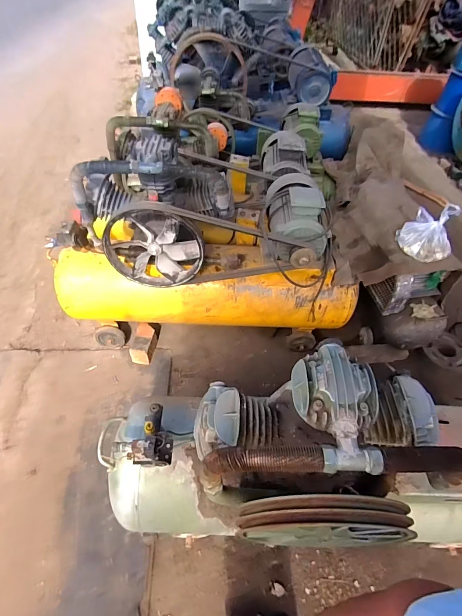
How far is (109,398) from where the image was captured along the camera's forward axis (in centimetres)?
154.6

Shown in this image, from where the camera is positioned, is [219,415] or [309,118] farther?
[309,118]

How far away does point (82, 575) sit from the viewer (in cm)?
112.2

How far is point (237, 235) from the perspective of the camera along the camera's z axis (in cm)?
157.6

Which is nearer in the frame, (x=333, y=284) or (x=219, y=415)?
(x=219, y=415)

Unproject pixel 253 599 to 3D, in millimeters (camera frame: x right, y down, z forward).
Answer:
(74, 969, 1113)

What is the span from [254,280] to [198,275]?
0.243 m

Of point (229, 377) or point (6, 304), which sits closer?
point (229, 377)

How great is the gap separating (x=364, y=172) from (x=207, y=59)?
1116 millimetres

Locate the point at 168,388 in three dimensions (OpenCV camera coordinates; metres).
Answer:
(-0.292, 0.378, 1.576)

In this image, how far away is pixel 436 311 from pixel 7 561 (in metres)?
1.918

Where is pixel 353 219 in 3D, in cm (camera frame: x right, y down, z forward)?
(55.2, -39.8, 150.9)

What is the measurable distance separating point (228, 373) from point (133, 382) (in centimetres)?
45.7

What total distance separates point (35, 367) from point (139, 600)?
1.062 m

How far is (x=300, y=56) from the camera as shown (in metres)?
2.084

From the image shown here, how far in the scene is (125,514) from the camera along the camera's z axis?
3.003 ft

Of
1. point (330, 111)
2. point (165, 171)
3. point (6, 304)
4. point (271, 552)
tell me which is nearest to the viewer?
point (165, 171)

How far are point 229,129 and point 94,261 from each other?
39.02 inches

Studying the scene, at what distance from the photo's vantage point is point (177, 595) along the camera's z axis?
1.114 metres

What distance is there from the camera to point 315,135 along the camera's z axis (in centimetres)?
183.0

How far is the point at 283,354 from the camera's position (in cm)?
171.5

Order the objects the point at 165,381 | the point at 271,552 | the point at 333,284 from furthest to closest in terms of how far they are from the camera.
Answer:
the point at 165,381
the point at 333,284
the point at 271,552

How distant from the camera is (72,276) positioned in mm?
1485
